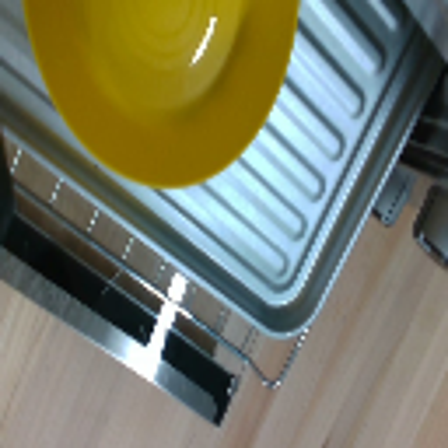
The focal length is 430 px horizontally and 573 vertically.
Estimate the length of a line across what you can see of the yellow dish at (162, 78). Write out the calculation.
Physical size ≈ 10.2 cm
Opposite edges: (50, 94), (278, 94)
Size in pixels = 278 - 50 = 228 px
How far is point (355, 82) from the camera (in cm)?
25.5
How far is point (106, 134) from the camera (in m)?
0.206
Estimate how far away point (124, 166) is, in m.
0.200
